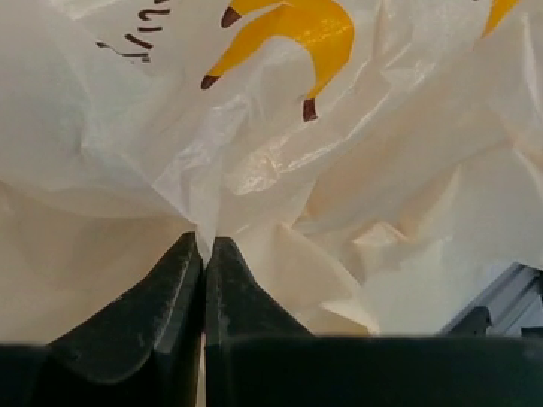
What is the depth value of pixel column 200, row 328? about 8.6cm
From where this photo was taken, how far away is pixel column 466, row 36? about 16.8cm
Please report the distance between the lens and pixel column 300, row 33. about 14.4cm
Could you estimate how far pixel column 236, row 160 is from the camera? about 14.1cm
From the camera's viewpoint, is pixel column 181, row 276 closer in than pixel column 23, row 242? yes
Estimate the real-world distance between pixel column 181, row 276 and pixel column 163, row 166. about 2.8cm
